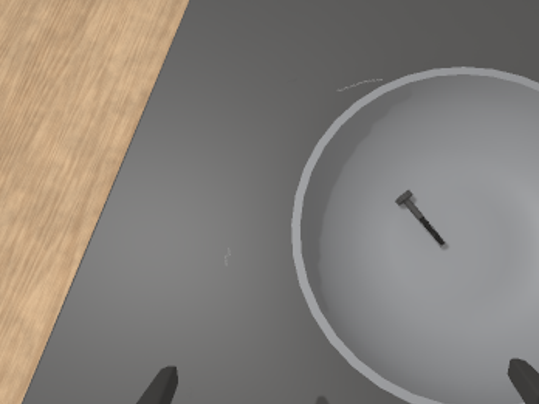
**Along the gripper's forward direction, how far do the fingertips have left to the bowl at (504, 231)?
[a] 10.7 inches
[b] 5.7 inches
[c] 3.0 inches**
[c]

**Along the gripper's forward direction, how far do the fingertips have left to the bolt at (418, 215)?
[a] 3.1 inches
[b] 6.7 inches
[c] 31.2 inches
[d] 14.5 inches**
[a]

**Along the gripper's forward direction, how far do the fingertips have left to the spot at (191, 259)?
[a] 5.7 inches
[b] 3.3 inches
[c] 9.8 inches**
[b]

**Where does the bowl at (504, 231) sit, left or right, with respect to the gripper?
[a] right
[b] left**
[a]

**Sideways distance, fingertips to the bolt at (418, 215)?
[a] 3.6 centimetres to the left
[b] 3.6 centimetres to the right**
[b]

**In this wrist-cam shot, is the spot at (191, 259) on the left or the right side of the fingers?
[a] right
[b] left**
[b]

